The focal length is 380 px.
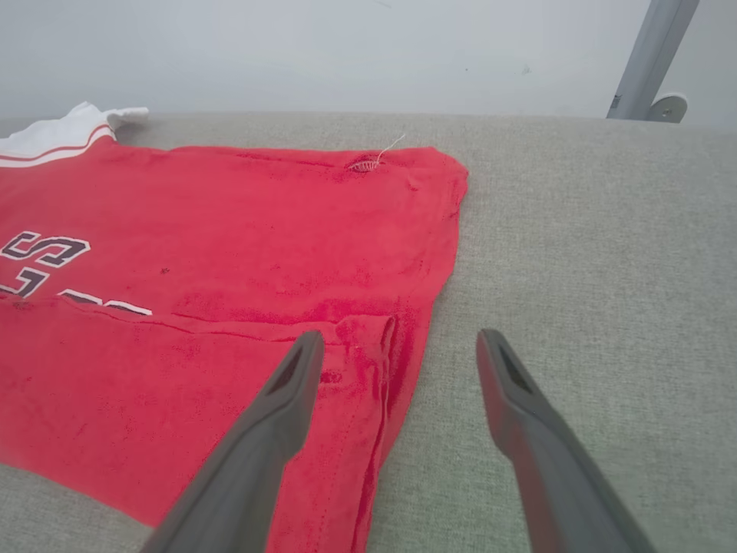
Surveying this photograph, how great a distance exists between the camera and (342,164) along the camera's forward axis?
27.0cm

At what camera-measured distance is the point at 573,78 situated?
0.422m

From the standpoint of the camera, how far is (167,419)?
0.187 meters

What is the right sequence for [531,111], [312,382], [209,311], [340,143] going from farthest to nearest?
[531,111] > [340,143] > [209,311] > [312,382]

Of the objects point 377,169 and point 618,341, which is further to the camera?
point 377,169

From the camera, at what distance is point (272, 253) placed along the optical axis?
9.42 inches

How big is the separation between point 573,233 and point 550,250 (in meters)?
0.022

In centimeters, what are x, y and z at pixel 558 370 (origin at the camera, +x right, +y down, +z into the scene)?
(9.4, 4.6, 18.1)

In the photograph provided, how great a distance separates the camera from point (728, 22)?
38.3 cm

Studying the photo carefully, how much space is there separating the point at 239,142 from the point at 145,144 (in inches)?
3.64

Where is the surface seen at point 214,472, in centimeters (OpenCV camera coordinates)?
(-2.6, 3.4, 6.6)

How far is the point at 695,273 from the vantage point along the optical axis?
0.205m

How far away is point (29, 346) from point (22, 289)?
53 millimetres

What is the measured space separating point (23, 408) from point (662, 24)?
62.7 centimetres

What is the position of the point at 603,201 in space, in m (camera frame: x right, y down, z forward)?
(0.156, -0.050, 0.242)

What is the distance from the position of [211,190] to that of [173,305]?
0.318 feet

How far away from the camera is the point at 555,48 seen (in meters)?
0.399

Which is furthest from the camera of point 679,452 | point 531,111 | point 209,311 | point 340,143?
point 531,111

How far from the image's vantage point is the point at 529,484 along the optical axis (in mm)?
68

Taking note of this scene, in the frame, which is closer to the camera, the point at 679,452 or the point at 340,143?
the point at 679,452

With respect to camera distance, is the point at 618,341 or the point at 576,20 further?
the point at 576,20

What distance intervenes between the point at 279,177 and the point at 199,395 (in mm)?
157

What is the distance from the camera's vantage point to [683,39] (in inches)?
15.86
